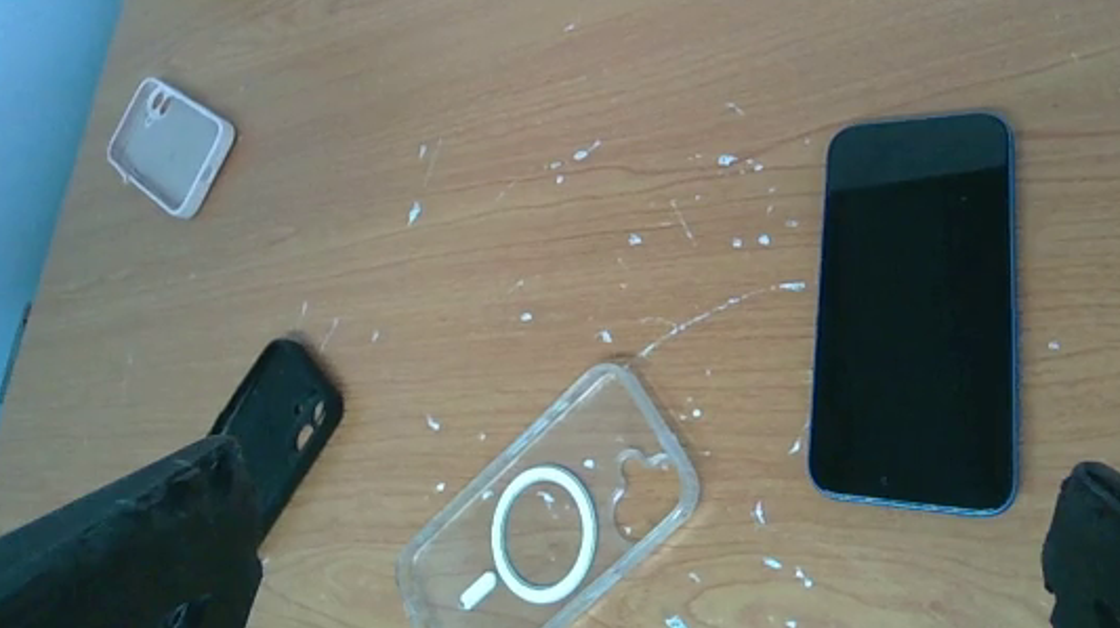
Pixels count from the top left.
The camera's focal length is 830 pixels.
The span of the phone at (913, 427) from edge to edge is 7 cm.
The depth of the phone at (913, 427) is 29 cm.
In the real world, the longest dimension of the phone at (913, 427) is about 15 cm.
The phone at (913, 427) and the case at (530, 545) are 18 cm apart.
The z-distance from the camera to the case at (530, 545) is 36 cm.
